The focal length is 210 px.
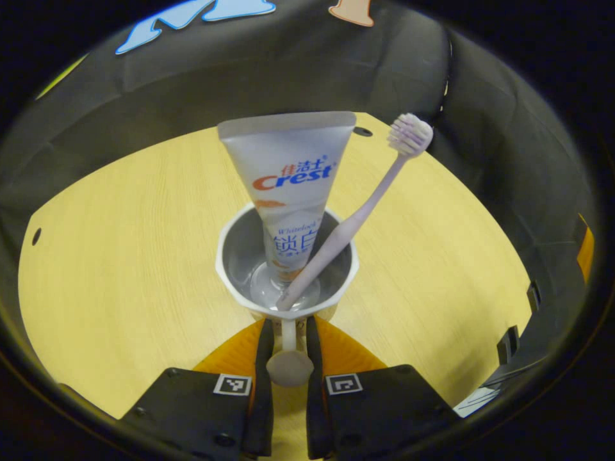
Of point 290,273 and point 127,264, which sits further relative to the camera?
point 127,264

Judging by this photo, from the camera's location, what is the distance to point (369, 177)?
0.345 meters

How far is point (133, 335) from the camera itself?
0.138m

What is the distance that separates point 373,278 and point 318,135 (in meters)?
0.211

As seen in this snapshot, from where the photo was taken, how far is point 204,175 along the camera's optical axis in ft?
0.982

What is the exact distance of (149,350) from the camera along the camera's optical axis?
0.440ft

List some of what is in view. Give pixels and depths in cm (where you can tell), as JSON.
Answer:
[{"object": "wooden table", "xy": [135, 257], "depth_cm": 19.6}, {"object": "white cup", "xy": [258, 280]}, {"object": "toothbrush", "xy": [357, 214]}, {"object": "toothpaste", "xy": [289, 186], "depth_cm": 7.0}]

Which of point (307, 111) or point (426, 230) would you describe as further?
point (307, 111)

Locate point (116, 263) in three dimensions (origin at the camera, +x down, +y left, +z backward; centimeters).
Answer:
(4.9, 25.4, -18.2)

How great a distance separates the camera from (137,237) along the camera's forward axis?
21.2 cm

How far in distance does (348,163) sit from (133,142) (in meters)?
0.513

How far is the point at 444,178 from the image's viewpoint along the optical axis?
39.6 centimetres

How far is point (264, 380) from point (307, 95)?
2.073 feet

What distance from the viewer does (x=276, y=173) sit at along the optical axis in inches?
2.50

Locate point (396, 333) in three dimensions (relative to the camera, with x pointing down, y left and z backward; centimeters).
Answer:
(13.0, -10.5, -19.0)

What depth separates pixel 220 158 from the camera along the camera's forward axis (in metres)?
0.331

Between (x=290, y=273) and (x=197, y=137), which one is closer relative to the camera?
(x=290, y=273)

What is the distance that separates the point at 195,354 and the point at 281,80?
62.6cm
